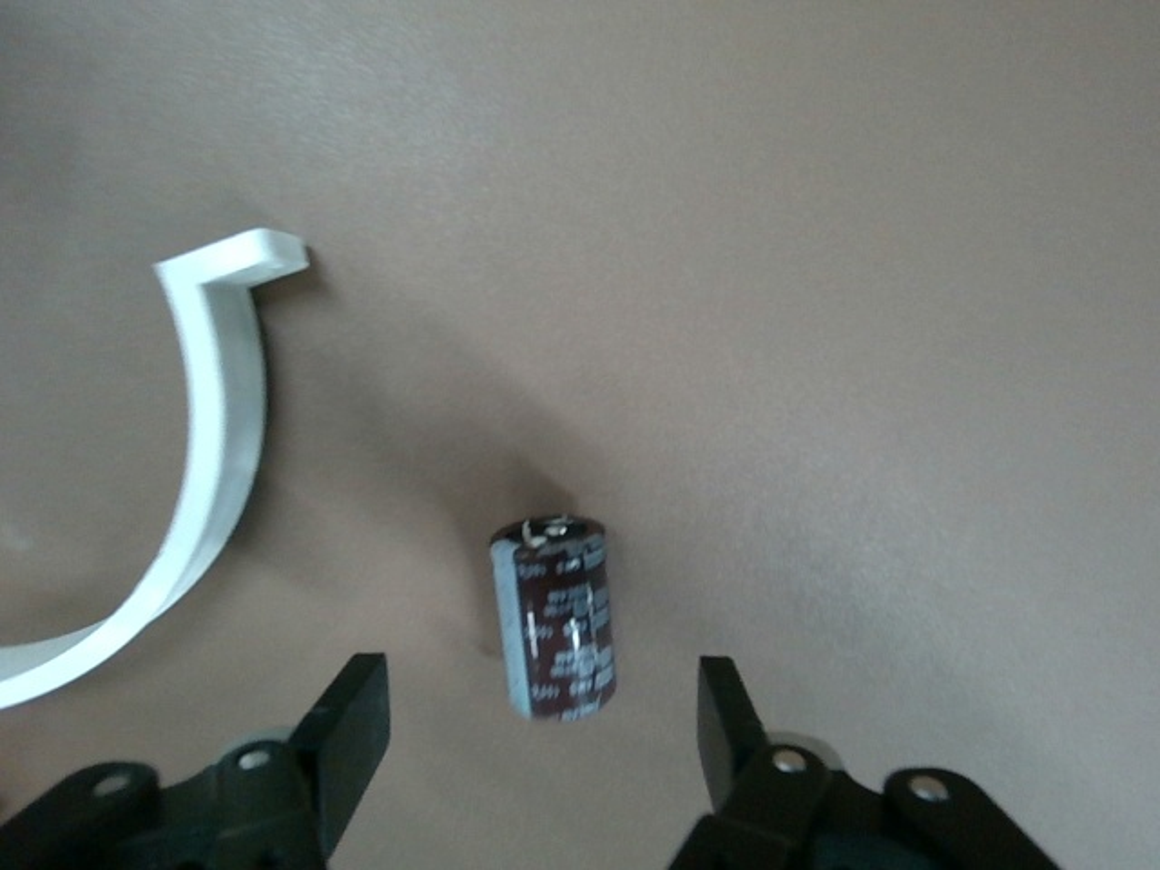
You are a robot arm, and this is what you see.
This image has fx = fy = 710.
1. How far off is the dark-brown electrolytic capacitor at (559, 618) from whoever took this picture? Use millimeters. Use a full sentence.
The dark-brown electrolytic capacitor at (559, 618) is at a depth of 176 mm.
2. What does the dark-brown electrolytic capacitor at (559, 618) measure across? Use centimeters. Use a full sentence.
The width across the dark-brown electrolytic capacitor at (559, 618) works out to 2.9 cm.
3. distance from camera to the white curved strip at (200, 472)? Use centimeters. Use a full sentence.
From the lens, the white curved strip at (200, 472) is about 16.3 cm away.
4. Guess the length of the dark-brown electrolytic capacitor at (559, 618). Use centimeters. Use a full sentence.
The longest visible dimension of the dark-brown electrolytic capacitor at (559, 618) is 5.2 cm.
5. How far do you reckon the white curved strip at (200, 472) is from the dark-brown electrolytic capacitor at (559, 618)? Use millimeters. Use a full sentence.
The segment joining the white curved strip at (200, 472) and the dark-brown electrolytic capacitor at (559, 618) has a length of 92 mm.
